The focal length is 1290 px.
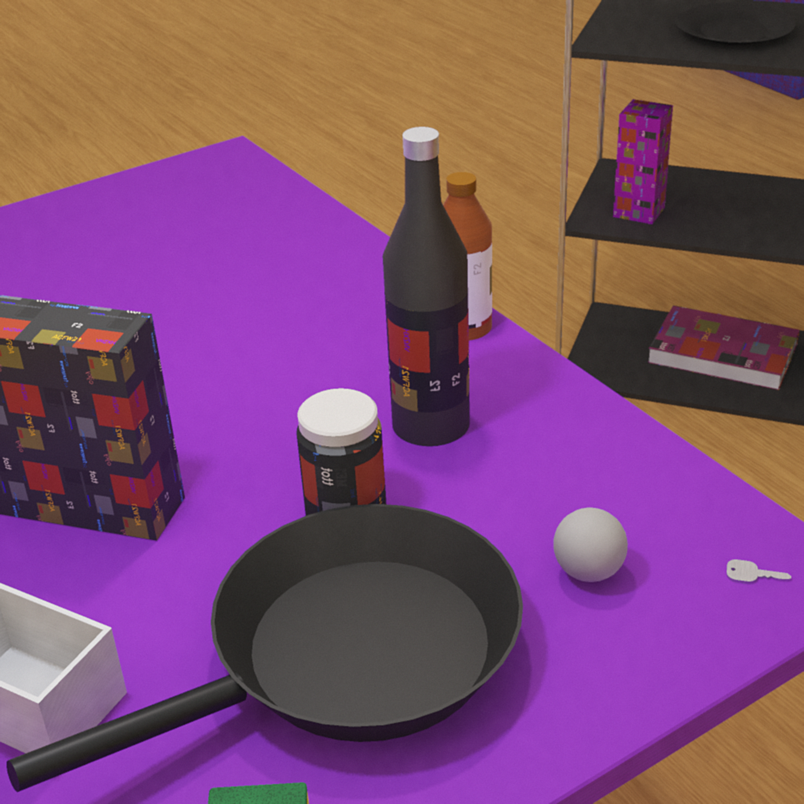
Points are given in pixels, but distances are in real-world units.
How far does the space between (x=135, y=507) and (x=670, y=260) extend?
73.45 inches

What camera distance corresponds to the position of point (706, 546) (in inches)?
43.30

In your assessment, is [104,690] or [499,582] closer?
[104,690]

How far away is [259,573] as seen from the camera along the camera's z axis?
1055 millimetres

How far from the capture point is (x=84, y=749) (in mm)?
869

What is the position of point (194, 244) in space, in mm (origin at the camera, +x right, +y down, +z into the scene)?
(-253, -193, 1580)

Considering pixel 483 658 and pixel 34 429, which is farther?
pixel 34 429

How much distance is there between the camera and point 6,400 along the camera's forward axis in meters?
1.086

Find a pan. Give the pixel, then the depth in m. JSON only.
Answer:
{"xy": [337, 633], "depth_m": 1.028}

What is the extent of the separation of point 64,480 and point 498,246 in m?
1.835

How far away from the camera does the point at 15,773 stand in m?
0.844

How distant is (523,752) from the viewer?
930mm

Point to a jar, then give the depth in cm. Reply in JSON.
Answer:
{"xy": [340, 451], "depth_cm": 107.1}

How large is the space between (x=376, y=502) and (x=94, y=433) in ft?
0.806

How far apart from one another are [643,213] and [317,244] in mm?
827

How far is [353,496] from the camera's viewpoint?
1097 mm

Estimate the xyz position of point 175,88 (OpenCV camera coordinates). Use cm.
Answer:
(-64.2, -88.8, 366.8)

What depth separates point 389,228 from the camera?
2.927 meters
